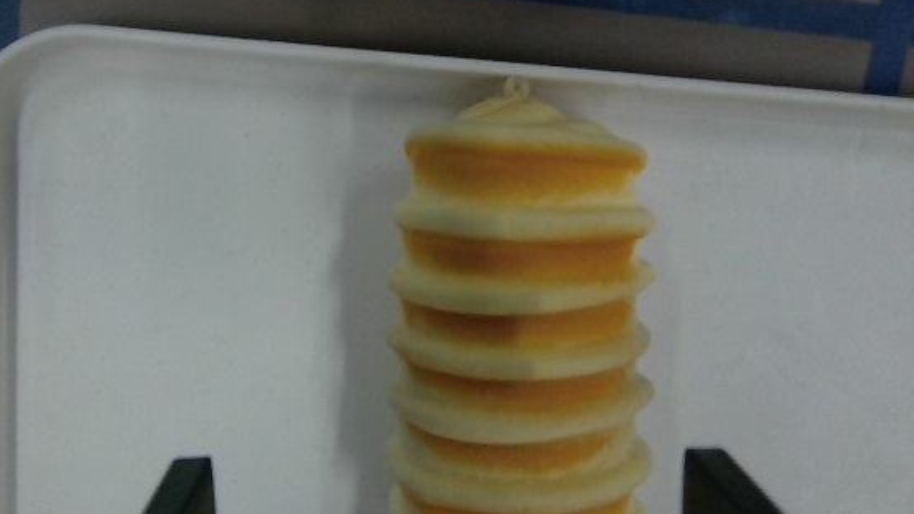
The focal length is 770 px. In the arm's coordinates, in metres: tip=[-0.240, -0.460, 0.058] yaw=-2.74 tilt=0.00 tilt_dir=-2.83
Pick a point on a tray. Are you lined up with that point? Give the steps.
Tray: pixel (178, 237)
Spot straight below the gripper: (436, 422)
Error right in the image: about -0.069 m
Error up in the image: about 0.040 m
Image right, in the arm's axes = (cos(yaw), sin(yaw)) = (cos(-2.74), sin(-2.74)) = (-0.920, -0.391)
Image up, in the arm's axes = (-sin(yaw), cos(yaw)) = (0.391, -0.920)
Move = error right * image right + error up * image up = -0.069 * (-0.920, -0.391) + 0.040 * (0.391, -0.920) = (0.079, -0.010) m
Target = tip + move = (-0.240, -0.460) + (0.079, -0.010) = (-0.161, -0.470) m
Length of the move = sqrt(0.079^2 + (-0.010)^2) = 0.080 m
Lined up (within 0.02 m)? 0.080 >= 0.02, so no
